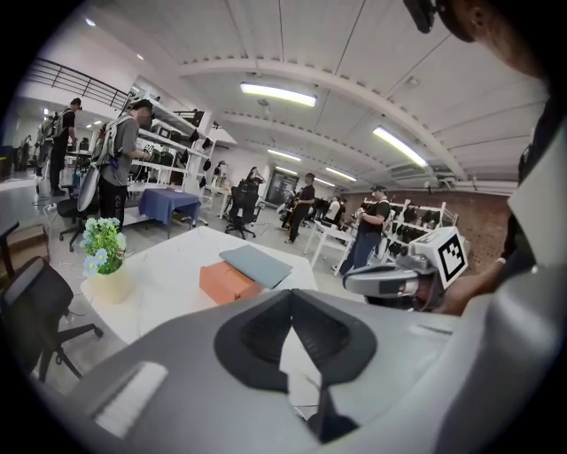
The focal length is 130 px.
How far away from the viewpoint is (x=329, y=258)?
311.2 cm

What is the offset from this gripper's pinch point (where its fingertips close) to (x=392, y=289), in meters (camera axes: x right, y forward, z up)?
(0.135, 0.030, -0.033)

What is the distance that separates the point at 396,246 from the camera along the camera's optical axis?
8.200 ft

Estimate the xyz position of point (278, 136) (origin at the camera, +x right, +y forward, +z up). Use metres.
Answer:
(-0.233, 3.771, 2.830)

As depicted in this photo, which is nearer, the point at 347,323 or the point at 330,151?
the point at 347,323

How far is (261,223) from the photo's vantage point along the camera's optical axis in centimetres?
417.5

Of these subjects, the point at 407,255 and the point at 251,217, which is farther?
the point at 251,217

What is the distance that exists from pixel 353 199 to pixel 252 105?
4.477 meters

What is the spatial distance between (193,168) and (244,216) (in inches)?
80.29

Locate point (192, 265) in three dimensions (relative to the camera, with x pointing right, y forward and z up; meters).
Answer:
(-0.336, 0.412, -0.146)

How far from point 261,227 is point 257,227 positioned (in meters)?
0.173

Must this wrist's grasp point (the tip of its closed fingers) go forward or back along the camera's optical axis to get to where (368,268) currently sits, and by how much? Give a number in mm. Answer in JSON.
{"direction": "forward", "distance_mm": 92}

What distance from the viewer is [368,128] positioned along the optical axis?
201.2cm

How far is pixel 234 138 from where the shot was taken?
4317mm

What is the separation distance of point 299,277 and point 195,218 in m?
2.235

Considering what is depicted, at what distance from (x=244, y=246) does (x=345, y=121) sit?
9.919 ft

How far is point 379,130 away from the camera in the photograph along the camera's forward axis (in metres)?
1.513

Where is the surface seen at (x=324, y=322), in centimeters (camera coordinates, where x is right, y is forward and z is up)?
(2.3, 6.7, -5.8)

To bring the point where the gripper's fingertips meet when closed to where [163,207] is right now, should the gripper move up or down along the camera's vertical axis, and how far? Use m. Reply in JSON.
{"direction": "up", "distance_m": 0.288}

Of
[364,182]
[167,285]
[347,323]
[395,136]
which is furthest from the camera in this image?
[364,182]

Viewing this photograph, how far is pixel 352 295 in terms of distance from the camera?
1.812 m

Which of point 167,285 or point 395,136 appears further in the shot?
point 395,136

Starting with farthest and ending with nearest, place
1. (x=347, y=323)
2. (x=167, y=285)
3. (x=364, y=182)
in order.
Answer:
1. (x=364, y=182)
2. (x=167, y=285)
3. (x=347, y=323)

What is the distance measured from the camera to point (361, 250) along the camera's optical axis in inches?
79.29

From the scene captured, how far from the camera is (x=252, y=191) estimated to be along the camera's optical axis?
2.236m

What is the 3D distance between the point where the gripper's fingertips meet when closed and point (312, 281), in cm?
52.5

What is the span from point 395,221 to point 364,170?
2323 millimetres
